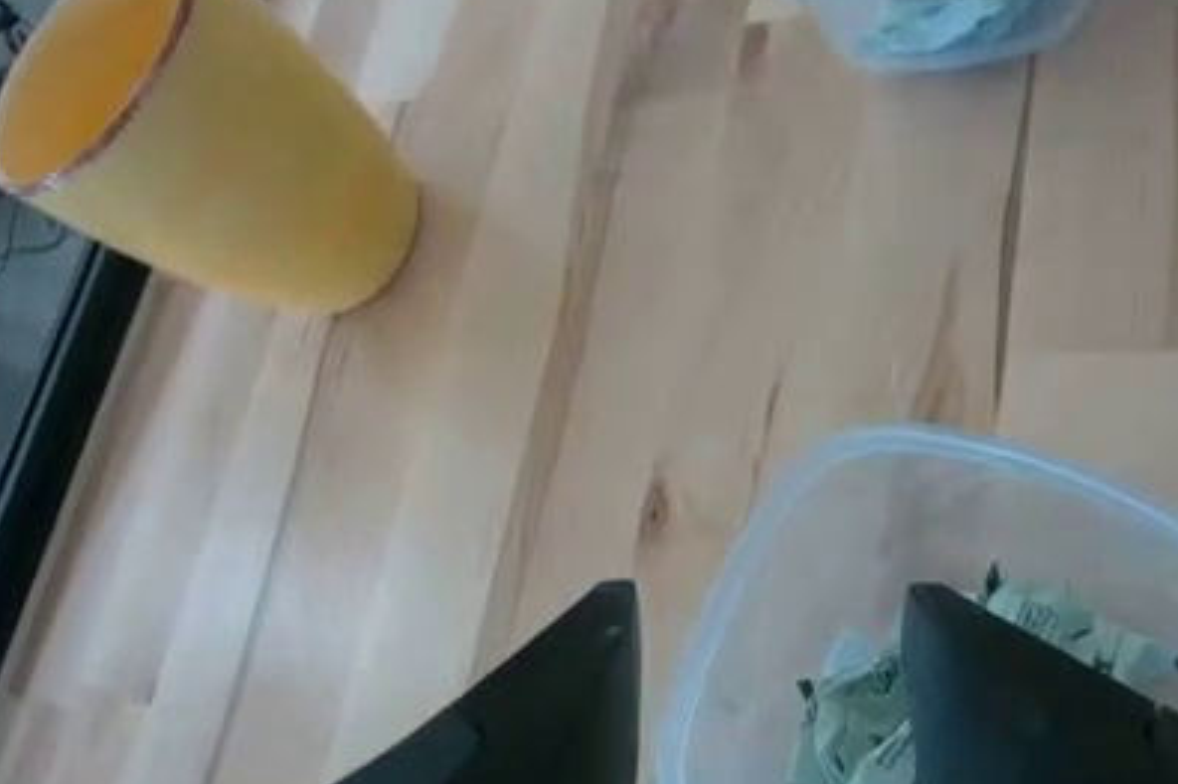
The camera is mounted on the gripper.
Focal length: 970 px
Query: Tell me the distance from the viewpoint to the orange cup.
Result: Relative to the camera, the orange cup sits at a depth of 25.1 cm.
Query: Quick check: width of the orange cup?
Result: To grasp the orange cup, the gripper must open about 7.8 cm.
